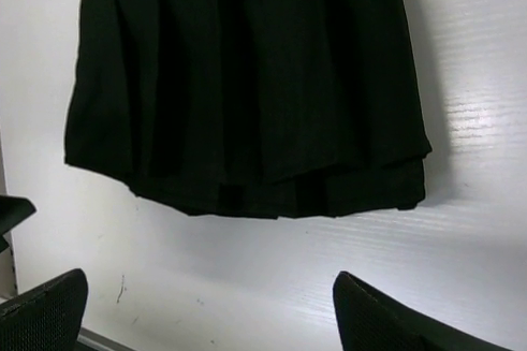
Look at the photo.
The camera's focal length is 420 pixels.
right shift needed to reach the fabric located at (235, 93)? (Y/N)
Y.
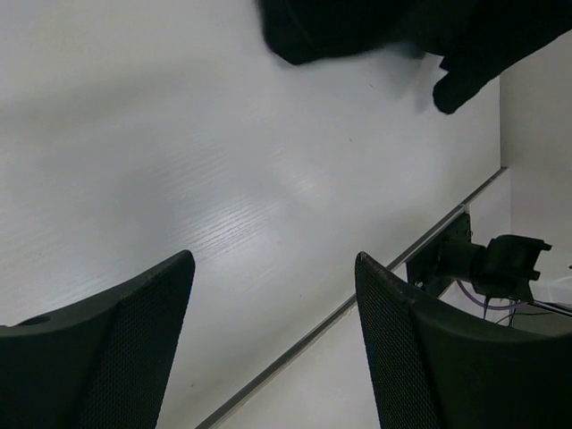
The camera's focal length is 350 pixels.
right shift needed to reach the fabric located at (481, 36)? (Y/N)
Y.
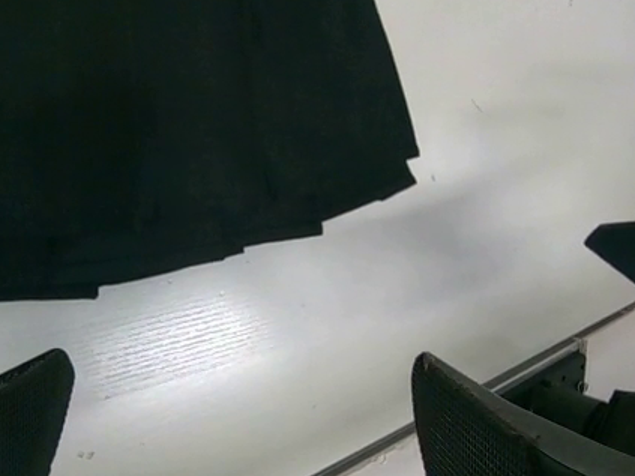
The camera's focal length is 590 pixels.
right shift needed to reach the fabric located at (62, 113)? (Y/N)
N.
